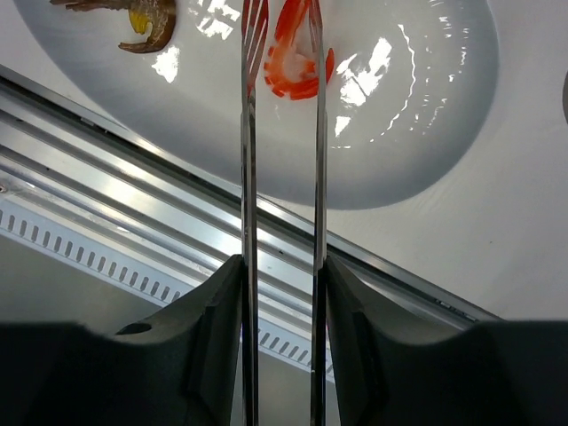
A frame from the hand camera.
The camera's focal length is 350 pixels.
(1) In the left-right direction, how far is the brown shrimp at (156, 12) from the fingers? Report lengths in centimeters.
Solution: Left by 8.3 cm.
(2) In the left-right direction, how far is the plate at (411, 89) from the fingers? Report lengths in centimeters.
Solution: Right by 8.9 cm.
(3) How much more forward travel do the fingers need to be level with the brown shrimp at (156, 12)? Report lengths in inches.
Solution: 6.6 in.
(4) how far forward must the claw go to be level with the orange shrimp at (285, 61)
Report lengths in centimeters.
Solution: 15.0 cm.
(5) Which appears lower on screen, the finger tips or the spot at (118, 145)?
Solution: The finger tips.
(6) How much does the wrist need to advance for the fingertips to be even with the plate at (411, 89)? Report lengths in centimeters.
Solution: 14.2 cm.
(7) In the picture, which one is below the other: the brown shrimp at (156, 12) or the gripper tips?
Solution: The gripper tips.
